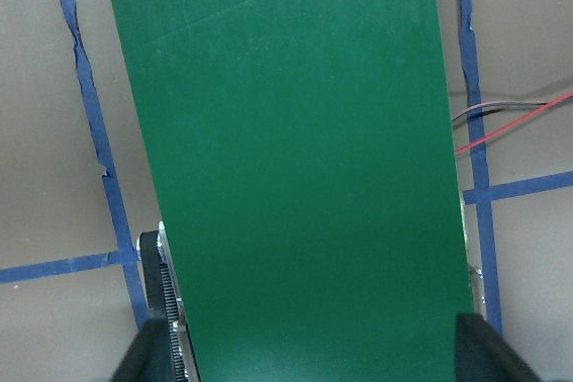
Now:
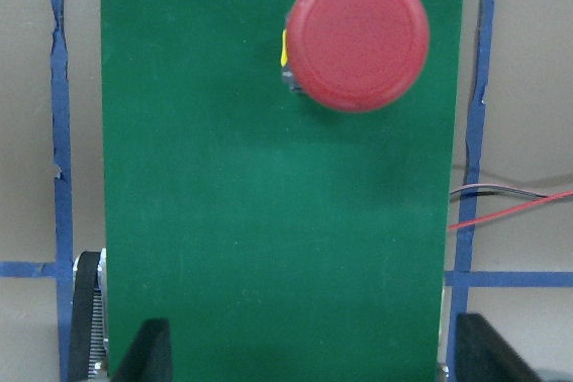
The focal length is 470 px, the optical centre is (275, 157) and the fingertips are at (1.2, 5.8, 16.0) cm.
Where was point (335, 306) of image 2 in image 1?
[369, 233]
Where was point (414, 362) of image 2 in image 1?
[448, 270]
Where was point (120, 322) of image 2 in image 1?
[188, 283]
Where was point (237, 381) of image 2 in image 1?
[294, 320]
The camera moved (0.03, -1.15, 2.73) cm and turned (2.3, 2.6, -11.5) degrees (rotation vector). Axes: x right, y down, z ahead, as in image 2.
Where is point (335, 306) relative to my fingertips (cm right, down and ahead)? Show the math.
In image 1: (369, 233)
Lens distortion: small
Without the rotation = (369, 233) rotated by (-2.3, -2.6, 11.5) degrees = (329, 267)
Disparity in y = 267 - 306 = -39 px
Pixels from centre = 267 - 157 = 110 px
Depth = (focal length * move down - pixels from centre * move ahead) / disparity = (470 * (-1.15) - 110 * 2.73) / (-39) = (-540.5 - 300.3) / (-39) = -840.8 / (-39) = 21.6 cm
Right of the camera = (x - centre x) * depth / focal length = (335 - 275) * 21.6 / 470 = 2.8 cm
Down from the camera = (y - centre y) * depth / focal length = (306 - 157) * 21.6 / 470 = 6.8 cm
From the fingertips = (right, down, depth) - fingertips = (2.8, 6.8, 21.6) - (1.2, 5.8, 16.0) = (1.6, 1.0, 5.6) cm
If I closed now, would that point be between the fingertips? no
